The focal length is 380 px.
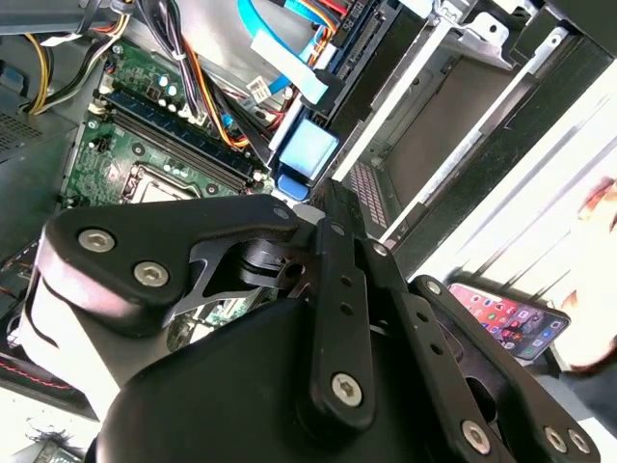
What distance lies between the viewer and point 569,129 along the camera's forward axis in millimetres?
342

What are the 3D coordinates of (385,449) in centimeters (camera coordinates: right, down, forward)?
(1.3, 3.8, 6.5)

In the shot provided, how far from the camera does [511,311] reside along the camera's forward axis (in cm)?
43.3

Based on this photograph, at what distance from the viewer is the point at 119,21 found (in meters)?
0.28

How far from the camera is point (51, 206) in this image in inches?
15.19

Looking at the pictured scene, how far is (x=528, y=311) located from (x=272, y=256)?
42.2 centimetres

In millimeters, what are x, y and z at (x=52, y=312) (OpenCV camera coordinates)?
(-48, 16, 71)

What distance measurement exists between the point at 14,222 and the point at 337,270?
0.35m

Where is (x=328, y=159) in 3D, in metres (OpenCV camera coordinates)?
(0.011, -0.037, 0.205)

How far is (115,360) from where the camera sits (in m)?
0.07

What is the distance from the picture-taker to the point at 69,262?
6.6cm

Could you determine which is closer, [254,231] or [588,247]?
[254,231]

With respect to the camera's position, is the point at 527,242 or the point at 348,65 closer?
the point at 348,65

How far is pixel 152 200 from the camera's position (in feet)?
1.22

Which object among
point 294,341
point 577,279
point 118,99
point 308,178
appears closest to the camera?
point 294,341

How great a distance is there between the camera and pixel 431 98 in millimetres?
320

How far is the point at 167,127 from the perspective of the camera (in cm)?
31.2

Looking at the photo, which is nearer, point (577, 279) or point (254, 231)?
point (254, 231)

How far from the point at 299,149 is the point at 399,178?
121 mm

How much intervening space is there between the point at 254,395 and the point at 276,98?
264 millimetres

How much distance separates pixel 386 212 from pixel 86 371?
0.23 m

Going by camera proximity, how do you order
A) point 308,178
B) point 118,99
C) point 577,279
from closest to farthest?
point 308,178, point 118,99, point 577,279

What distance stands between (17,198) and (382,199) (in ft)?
0.98
